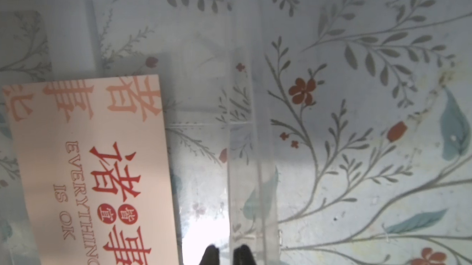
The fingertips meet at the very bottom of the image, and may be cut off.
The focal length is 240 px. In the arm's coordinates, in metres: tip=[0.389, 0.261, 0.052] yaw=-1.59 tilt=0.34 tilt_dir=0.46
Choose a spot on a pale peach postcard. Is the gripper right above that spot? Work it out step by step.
Pale peach postcard: at (87, 127)
Going straight down, the gripper lands at: (243, 207)
Gap right in the image ≈ -0.091 m
Gap up in the image ≈ 0.039 m
Image right, in the arm's axes = (cos(yaw), sin(yaw)) = (cos(-1.59), sin(-1.59)) = (-0.019, -1.000)
Image up, in the arm's axes = (-sin(yaw), cos(yaw)) = (1.000, -0.019)
Move = gap right * image right + gap up * image up = -0.091 * (-0.019, -1.000) + 0.039 * (1.000, -0.019) = (0.041, 0.090) m
Target = tip + move = (0.389, 0.261) + (0.041, 0.090) = (0.430, 0.351) m
Length of the move = sqrt(0.041^2 + 0.090^2) = 0.099 m
Lined up (within 0.02 m)? 0.099 >= 0.02, so no
